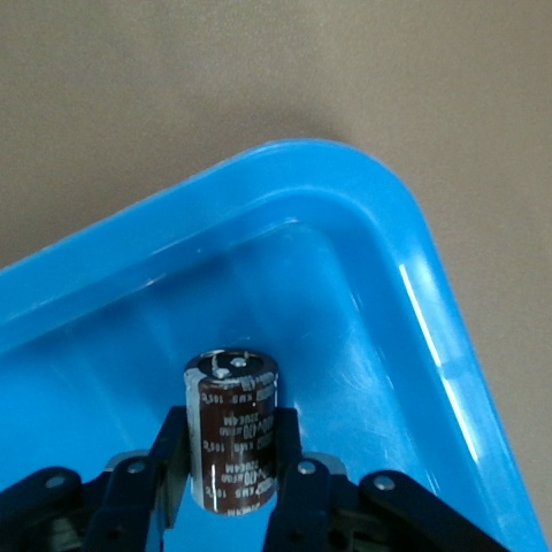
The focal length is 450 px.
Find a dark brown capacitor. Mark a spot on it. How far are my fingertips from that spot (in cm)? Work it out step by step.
Where the fingertips would meet: at (232, 449), depth ≈ 16.4 cm
Dark brown capacitor: at (232, 428), depth ≈ 13.5 cm
Forward = object depth - fingertip depth = 13.5 - 16.4 = -2.9 cm
Right of the fingertips ≈ 0.2 cm
Down from the fingertips ≈ -1.8 cm
Distance = √(forward² + right² + down²) = √((-2.9)² + 0.2² + (-1.8)²) = 3.4 cm
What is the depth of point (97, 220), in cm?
15.1
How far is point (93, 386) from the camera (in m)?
0.160
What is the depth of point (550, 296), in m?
0.154
